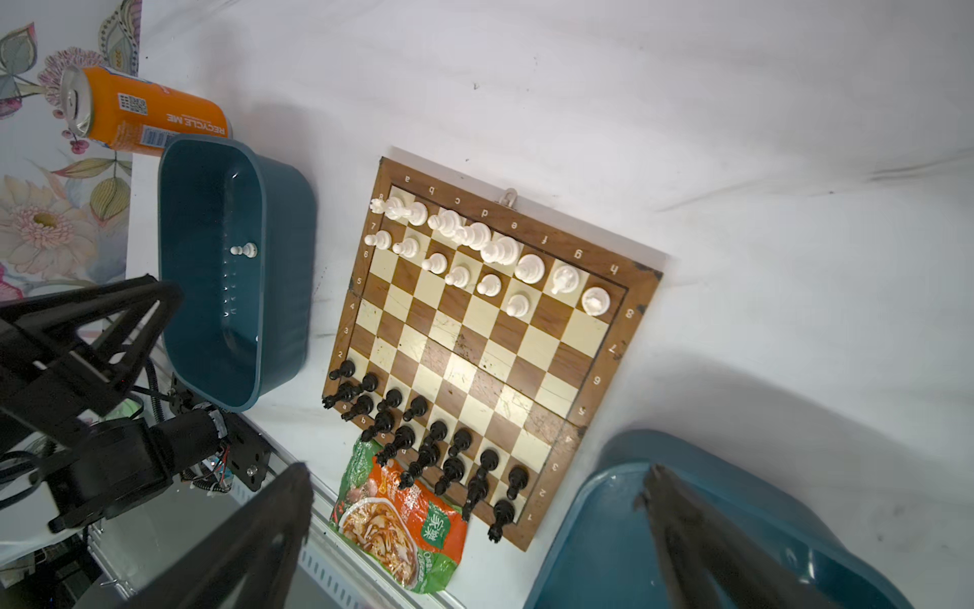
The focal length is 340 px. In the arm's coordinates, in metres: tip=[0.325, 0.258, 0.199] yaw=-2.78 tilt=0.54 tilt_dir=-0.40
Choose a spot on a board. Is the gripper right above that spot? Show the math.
Board: at (512, 379)
Going straight down, the gripper lands at: (565, 338)
Error right in the picture ≈ -0.041 m
Error up in the picture ≈ -0.035 m
Picture right, in the arm's axes = (cos(yaw), sin(yaw)) = (cos(-2.78), sin(-2.78)) = (-0.935, -0.354)
Picture up, in the arm's axes = (-sin(yaw), cos(yaw)) = (0.354, -0.935)
Move = error right * picture right + error up * picture up = -0.041 * (-0.935, -0.354) + (-0.035) * (0.354, -0.935) = (0.026, 0.047) m
Goal = tip + move = (0.325, 0.258) + (0.026, 0.047) = (0.351, 0.305) m
Distance to move = sqrt(0.026^2 + 0.047^2) = 0.054 m
Lined up (within 0.02 m)? 0.054 >= 0.02, so no
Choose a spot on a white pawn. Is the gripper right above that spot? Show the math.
White pawn: at (434, 263)
Going straight down, the gripper lands at: (565, 338)
Error right in the picture ≈ -0.106 m
Error up in the picture ≈ 0.051 m
Picture right, in the arm's axes = (cos(yaw), sin(yaw)) = (cos(-2.78), sin(-2.78)) = (-0.935, -0.354)
Picture up, in the arm's axes = (-sin(yaw), cos(yaw)) = (0.354, -0.935)
Move = error right * picture right + error up * picture up = -0.106 * (-0.935, -0.354) + 0.051 * (0.354, -0.935) = (0.117, -0.010) m
Goal = tip + move = (0.325, 0.258) + (0.117, -0.010) = (0.442, 0.248) m
Distance to move = sqrt(0.117^2 + (-0.010)^2) = 0.117 m
Lined up (within 0.02 m)? 0.117 >= 0.02, so no
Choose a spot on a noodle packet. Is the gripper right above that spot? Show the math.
Noodle packet: at (407, 527)
Going straight down, the gripper lands at: (565, 338)
Error right in the picture ≈ -0.149 m
Error up in the picture ≈ -0.193 m
Picture right, in the arm's axes = (cos(yaw), sin(yaw)) = (cos(-2.78), sin(-2.78)) = (-0.935, -0.354)
Picture up, in the arm's axes = (-sin(yaw), cos(yaw)) = (0.354, -0.935)
Move = error right * picture right + error up * picture up = -0.149 * (-0.935, -0.354) + (-0.193) * (0.354, -0.935) = (0.071, 0.233) m
Goal = tip + move = (0.325, 0.258) + (0.071, 0.233) = (0.396, 0.491) m
Distance to move = sqrt(0.071^2 + 0.233^2) = 0.244 m
Lined up (within 0.02 m)? 0.244 >= 0.02, so no
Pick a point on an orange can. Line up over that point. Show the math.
Orange can: at (123, 110)
Going straight down, the gripper lands at: (565, 338)
Error right in the picture ≈ -0.375 m
Error up in the picture ≈ 0.175 m
Picture right, in the arm's axes = (cos(yaw), sin(yaw)) = (cos(-2.78), sin(-2.78)) = (-0.935, -0.354)
Picture up, in the arm's axes = (-sin(yaw), cos(yaw)) = (0.354, -0.935)
Move = error right * picture right + error up * picture up = -0.375 * (-0.935, -0.354) + 0.175 * (0.354, -0.935) = (0.413, -0.031) m
Goal = tip + move = (0.325, 0.258) + (0.413, -0.031) = (0.738, 0.227) m
Distance to move = sqrt(0.413^2 + (-0.031)^2) = 0.414 m
Lined up to begin with (within 0.02 m)? 0.414 >= 0.02, so no
